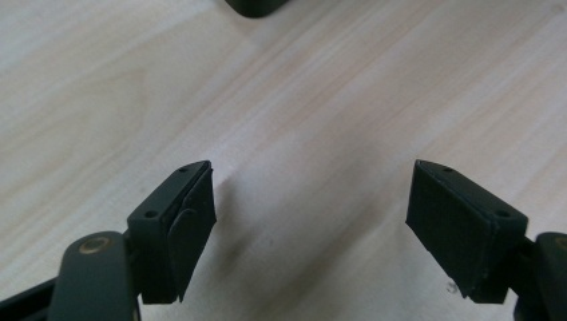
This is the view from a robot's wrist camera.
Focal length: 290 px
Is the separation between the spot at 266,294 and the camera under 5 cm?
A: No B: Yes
A
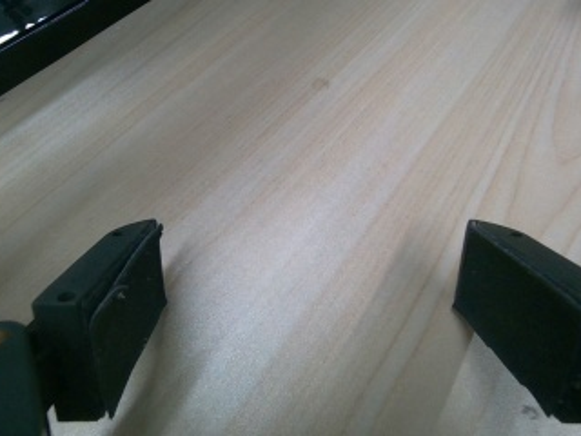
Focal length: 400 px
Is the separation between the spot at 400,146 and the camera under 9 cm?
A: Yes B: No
B
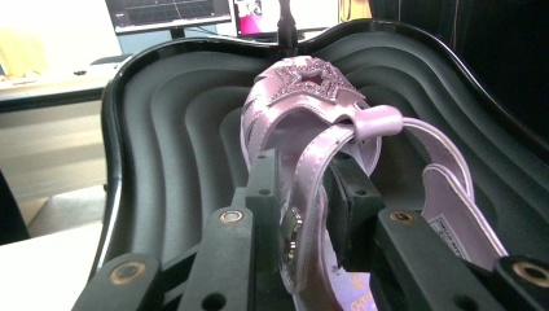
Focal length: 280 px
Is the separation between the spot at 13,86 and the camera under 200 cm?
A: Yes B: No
A
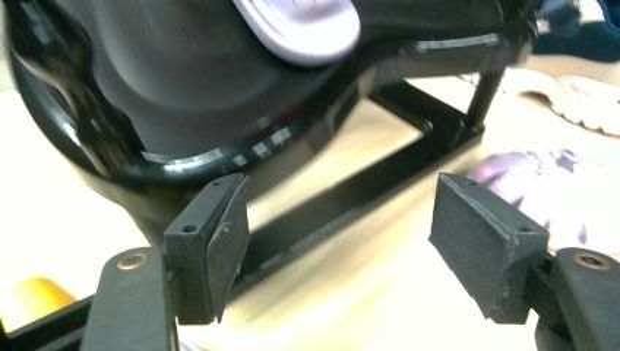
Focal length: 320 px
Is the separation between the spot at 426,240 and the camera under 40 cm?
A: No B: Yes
B
